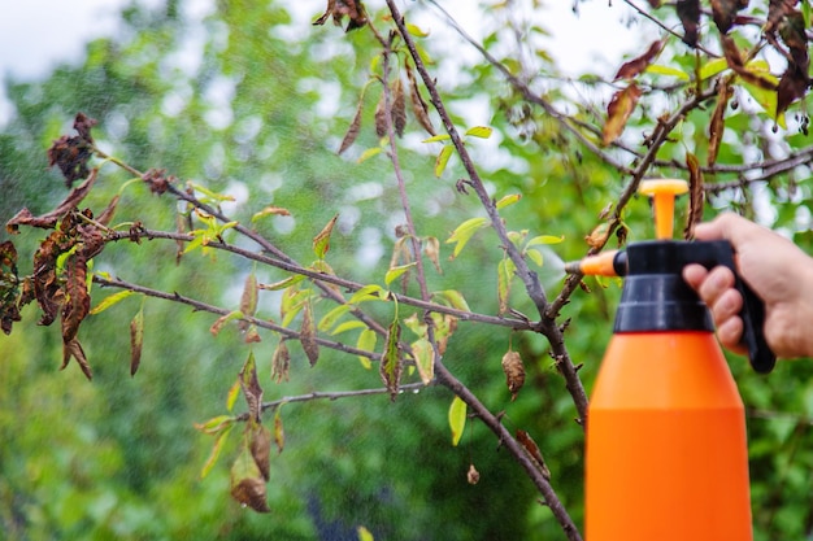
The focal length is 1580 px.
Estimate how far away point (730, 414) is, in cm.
95.5
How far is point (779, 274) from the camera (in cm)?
96.8
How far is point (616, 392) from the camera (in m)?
0.963
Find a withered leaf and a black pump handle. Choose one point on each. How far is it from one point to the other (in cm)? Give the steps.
Withered leaf: at (55, 213), depth ≈ 128.9 cm
Black pump handle: at (750, 304), depth ≈ 99.1 cm
Difference across the image ≈ 50.6 cm
Depth difference = 128.9 − 99.1 = 29.8 cm
Total distance = √(difference across the image² + depth difference²) = √(50.6² + 29.8²) = 58.7 cm
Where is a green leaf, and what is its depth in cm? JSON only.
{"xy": [392, 361], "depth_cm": 125.9}
